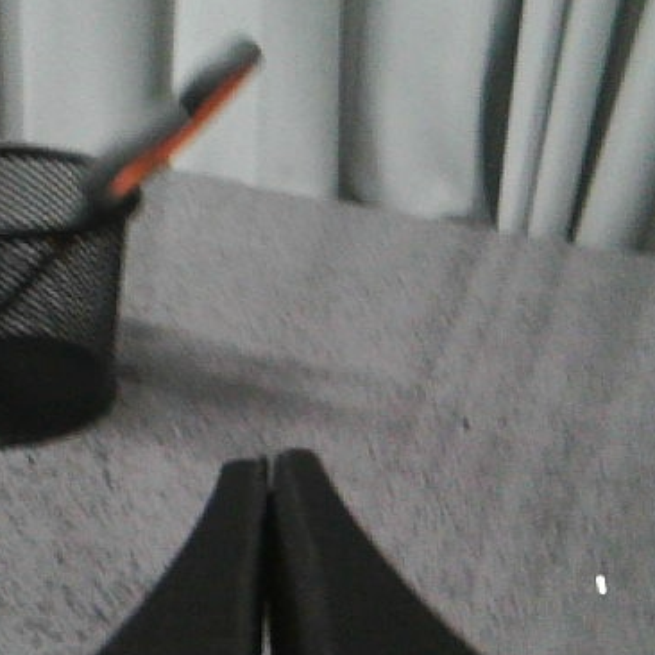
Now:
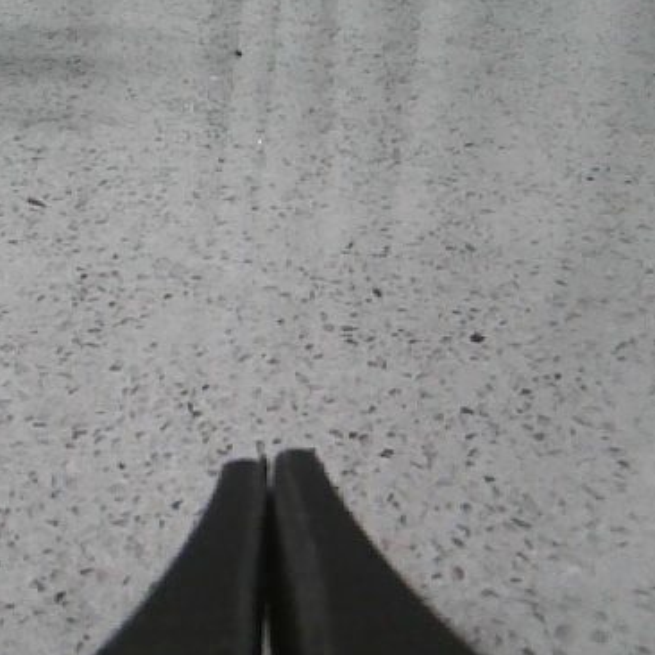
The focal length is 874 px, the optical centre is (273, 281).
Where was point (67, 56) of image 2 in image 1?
[321, 401]
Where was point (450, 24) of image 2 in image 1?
out of view
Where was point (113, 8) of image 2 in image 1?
[361, 351]
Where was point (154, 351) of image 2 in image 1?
out of view
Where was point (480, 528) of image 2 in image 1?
out of view
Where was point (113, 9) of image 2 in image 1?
[361, 353]
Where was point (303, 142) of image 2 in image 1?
[518, 542]
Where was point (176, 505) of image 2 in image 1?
out of view
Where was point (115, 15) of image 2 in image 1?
[362, 359]
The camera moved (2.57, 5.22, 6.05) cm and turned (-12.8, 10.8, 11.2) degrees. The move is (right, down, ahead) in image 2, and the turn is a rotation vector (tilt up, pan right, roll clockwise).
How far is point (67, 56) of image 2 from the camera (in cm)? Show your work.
In image 1: (321, 401)
Lens distortion: small
With the camera's turn undone = (321, 401) rotated by (12.8, -10.8, -11.2) degrees = (159, 210)
Parallax in y = 210 - 56 = 154 px
Pixels from centre = 210 - 281 = -71 px
Depth = (focal length * move down - pixels from centre * move ahead) / parallax = (874 * 5.22 - (-71) * 6.05) / 154 = (4562.28 - (-429.55)) / 154 = 4991.83 / 154 = 32.4 cm
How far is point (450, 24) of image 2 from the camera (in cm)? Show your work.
In image 1: out of view, so can't triangulate
Estimated depth ~ 36.5 cm
